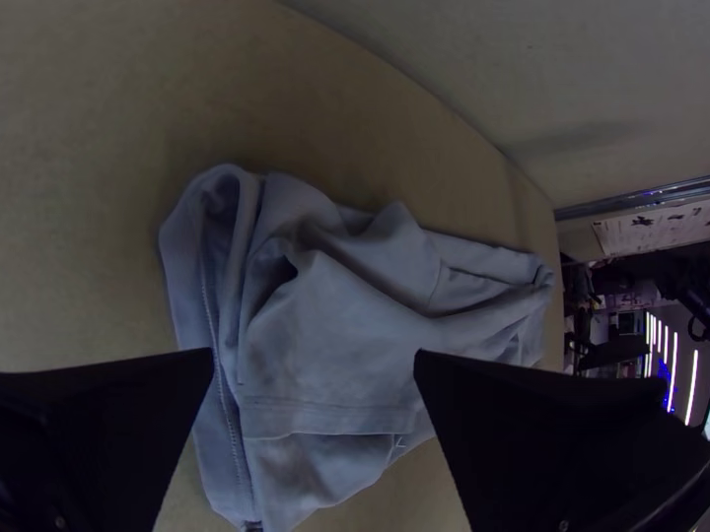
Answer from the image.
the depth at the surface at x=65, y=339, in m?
0.116 m.

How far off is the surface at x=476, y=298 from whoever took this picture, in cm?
36.6 cm.

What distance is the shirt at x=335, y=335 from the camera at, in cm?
20.1 cm.

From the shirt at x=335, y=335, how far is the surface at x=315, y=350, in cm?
1.6 cm.

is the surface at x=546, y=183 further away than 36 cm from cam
Yep.

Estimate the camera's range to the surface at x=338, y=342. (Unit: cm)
20.3 cm.

